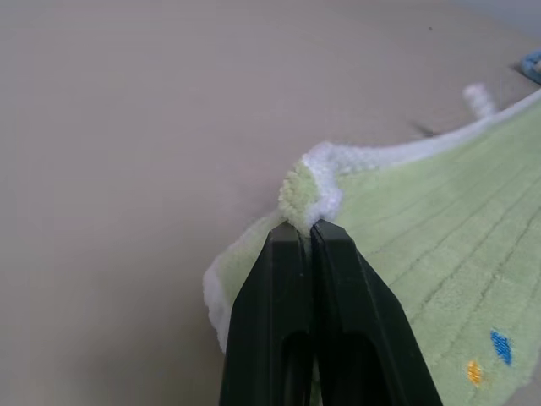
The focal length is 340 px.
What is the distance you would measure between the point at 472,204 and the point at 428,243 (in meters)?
0.051

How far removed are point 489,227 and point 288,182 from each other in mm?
113

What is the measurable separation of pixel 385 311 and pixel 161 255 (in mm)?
98

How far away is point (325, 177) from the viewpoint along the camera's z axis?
0.324 ft

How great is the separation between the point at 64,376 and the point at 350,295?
0.096 metres

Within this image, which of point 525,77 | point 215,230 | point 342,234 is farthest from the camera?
point 525,77

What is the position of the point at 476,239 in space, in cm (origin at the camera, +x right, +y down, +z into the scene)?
(9.0, 1.6, 14.5)

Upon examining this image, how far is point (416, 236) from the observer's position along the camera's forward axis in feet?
0.440

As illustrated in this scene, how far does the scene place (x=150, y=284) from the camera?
0.124 metres

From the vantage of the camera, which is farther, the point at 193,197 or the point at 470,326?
the point at 193,197

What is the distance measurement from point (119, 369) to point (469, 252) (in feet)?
0.456

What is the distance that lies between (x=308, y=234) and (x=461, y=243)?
0.090 meters

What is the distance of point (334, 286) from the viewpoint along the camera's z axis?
65 mm

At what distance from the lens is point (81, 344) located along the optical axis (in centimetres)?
10.9

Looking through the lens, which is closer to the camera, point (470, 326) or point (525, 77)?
point (470, 326)

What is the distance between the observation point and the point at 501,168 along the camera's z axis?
0.668 ft

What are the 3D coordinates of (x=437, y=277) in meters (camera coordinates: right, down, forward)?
(0.062, 0.027, 0.123)

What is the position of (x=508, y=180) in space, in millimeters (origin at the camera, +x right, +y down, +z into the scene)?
(139, -14, 193)

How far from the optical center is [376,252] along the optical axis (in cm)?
12.2

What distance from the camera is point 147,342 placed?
111mm

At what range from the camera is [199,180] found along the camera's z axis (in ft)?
0.582

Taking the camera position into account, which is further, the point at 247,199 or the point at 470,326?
the point at 247,199

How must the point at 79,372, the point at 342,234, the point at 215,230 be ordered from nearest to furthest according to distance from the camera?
the point at 342,234
the point at 79,372
the point at 215,230
